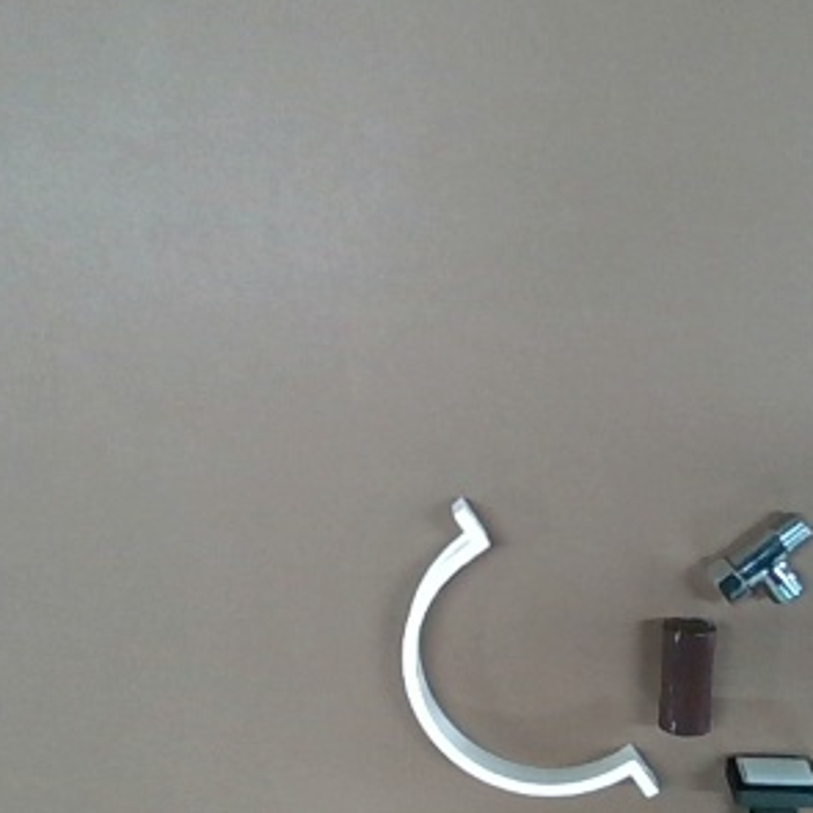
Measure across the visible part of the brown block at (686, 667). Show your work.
Actual span ~ 6.6 cm
Endpoints: (684, 737), (688, 618)
Apparent span = sqrt((688 - 684)**2 + (737 - 618)**2) = 119 px
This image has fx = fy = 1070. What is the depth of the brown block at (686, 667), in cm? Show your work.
Distance from the camera = focal length * actual span / apparent span = 1070 * 6.6 / 119 = 59.3 cm
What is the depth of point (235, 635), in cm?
62.3
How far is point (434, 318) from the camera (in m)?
0.581
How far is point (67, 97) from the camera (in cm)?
56.6
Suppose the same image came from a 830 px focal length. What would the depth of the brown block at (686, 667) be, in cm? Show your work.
Distance from the camera = focal length * actual span / apparent span = 830 * 6.6 / 119 = 46.0 cm
